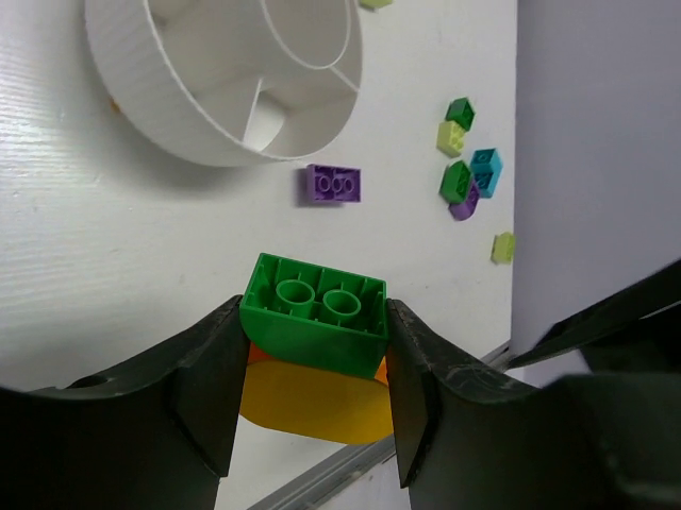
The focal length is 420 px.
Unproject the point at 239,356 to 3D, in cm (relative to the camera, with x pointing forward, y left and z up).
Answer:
(13.2, 2.9, -3.1)

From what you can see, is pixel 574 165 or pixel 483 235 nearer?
pixel 483 235

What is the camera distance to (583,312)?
0.29 metres

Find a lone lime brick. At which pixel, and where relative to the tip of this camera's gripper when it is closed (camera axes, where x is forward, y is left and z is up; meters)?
(502,248), offset (0.539, -0.287, 0.035)

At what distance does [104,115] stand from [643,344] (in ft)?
1.22

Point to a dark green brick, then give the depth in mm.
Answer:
(316, 310), 140 mm

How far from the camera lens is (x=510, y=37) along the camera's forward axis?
27.55 inches

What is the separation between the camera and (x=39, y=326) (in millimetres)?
231

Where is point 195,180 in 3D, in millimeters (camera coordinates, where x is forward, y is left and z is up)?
(295, 97, 56)

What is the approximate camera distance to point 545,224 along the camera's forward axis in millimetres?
777

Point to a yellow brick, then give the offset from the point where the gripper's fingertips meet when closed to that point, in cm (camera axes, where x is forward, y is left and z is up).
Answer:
[310, 402], offset (-0.2, 0.3, -3.4)

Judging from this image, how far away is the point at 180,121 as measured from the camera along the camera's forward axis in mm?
206

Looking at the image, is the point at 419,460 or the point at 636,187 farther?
the point at 636,187

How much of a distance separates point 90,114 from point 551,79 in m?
0.77

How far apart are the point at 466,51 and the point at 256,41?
0.49m

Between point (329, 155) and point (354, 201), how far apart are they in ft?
0.16

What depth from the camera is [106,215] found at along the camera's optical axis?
0.832 ft

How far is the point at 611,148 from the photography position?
697 mm

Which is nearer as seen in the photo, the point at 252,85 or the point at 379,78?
the point at 252,85

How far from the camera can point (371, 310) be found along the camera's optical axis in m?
0.15
